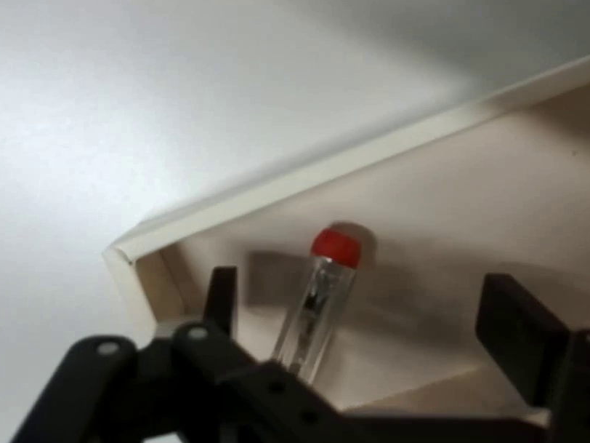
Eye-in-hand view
| spatial distance point (274, 329) to the pen at (315, 308) | 0.020 m |
| farther from lens, point (189, 57) or point (274, 411) | Point (189, 57) |
| Euclidean point (274, 411)–point (448, 70) | 0.126 m |
| the pen at (315, 308) z-depth | 0.177 m |
| point (274, 329) depth | 0.188 m |
| sensor-to-point (219, 205) distance | 0.167 m |
| distance camera to point (118, 134) | 0.173 m |
| estimated 3D distance, point (219, 205) to point (118, 134) | 0.042 m |
